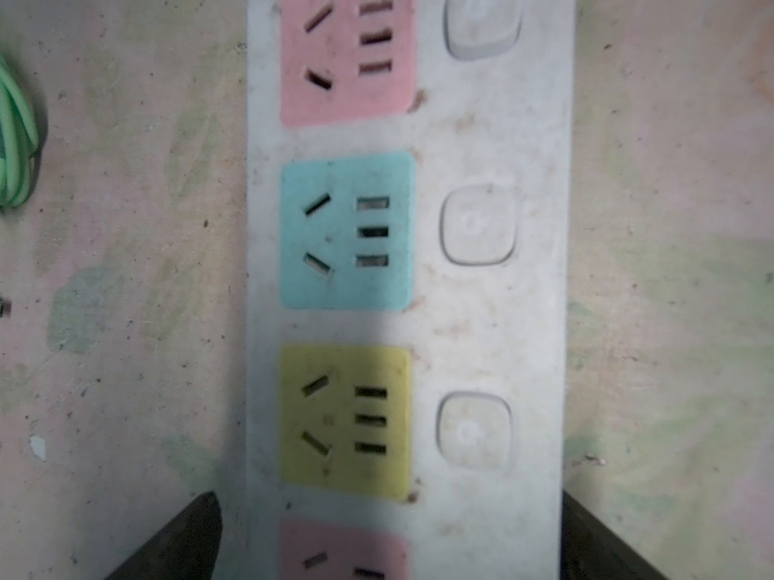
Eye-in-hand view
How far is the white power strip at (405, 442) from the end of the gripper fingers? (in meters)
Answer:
0.030m
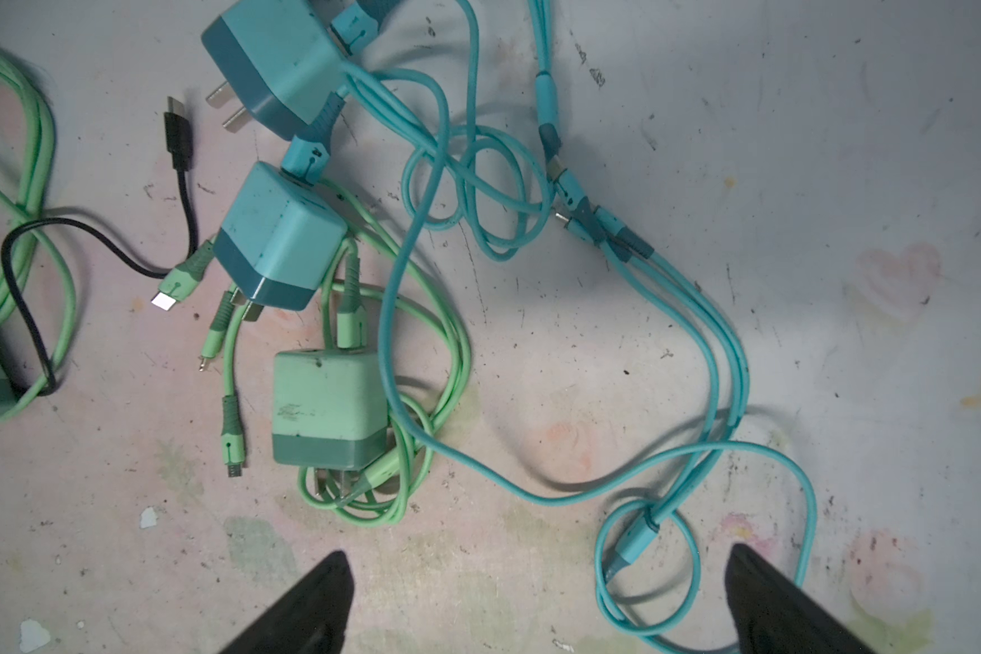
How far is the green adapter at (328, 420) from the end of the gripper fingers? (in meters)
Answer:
0.106m
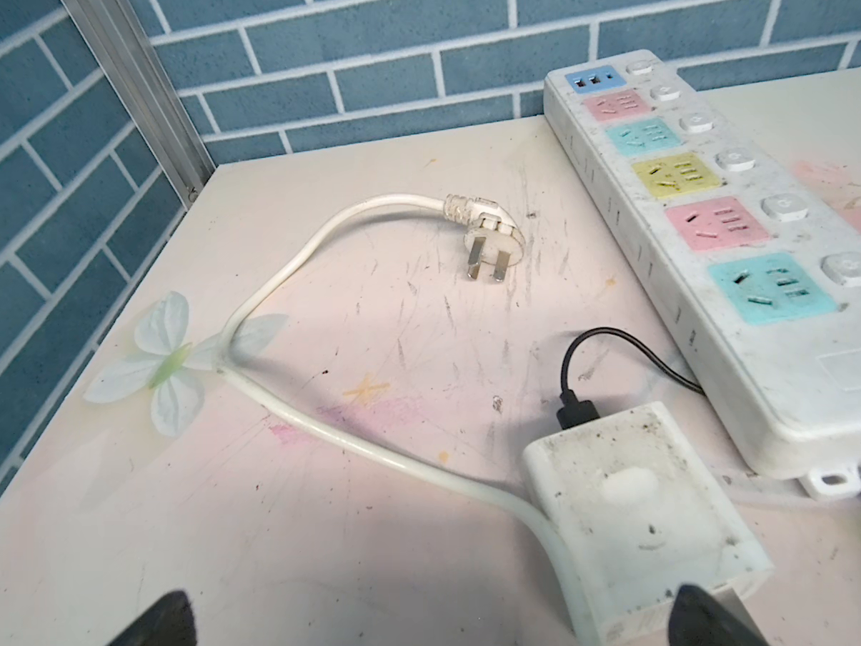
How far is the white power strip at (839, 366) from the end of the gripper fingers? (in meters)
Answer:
0.169m
